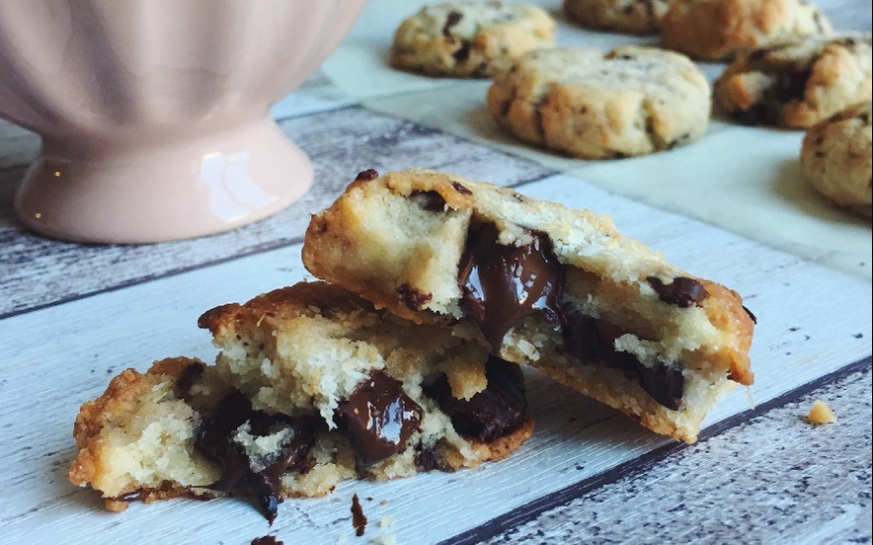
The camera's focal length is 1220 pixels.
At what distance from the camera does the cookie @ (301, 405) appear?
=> Roughly 0.174m.
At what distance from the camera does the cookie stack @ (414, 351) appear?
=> Roughly 0.179m.
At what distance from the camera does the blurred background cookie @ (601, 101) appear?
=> Roughly 0.294m.
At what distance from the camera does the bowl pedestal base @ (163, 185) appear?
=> Roughly 0.242m.
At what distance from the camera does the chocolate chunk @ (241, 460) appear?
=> Roughly 0.170m.
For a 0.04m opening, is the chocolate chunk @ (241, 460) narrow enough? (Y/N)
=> Y
